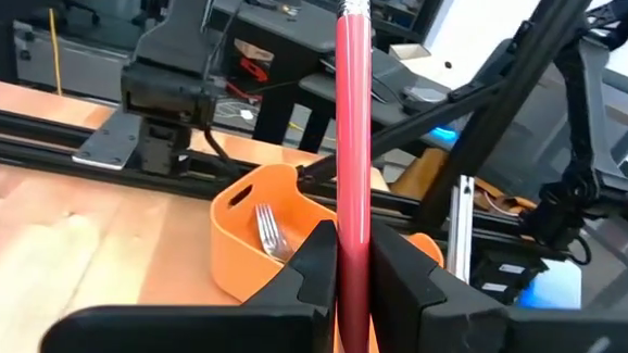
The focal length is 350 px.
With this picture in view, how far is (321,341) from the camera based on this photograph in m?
0.039

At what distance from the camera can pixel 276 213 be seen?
40.9 centimetres

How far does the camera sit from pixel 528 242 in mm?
560

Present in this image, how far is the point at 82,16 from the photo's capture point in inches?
119.10

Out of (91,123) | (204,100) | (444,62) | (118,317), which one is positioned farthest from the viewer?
(444,62)

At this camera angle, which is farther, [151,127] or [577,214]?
[577,214]

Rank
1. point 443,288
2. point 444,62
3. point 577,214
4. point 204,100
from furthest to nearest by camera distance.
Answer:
point 444,62 > point 577,214 > point 204,100 > point 443,288

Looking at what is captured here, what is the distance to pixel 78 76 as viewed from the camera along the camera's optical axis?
7.421ft

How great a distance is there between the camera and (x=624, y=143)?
32.46 inches

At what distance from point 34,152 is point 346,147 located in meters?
0.411

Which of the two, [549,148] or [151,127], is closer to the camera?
[151,127]

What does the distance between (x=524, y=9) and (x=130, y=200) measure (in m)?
2.907

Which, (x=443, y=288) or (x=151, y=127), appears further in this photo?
(x=151, y=127)

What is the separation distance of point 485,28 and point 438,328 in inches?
122.89

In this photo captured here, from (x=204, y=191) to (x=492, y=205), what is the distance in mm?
792

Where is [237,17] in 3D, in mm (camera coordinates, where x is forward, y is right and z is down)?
(712, -156, -324)

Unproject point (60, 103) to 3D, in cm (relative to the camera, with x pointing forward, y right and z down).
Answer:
(48.7, -35.5, -10.2)

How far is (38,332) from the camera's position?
0.246m

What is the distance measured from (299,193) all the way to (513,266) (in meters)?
0.378

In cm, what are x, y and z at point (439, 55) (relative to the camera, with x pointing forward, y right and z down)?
(294.9, 105.9, -101.9)

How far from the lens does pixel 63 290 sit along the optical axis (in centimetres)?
27.6

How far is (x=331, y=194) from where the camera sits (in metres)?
0.487

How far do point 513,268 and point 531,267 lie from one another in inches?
1.32
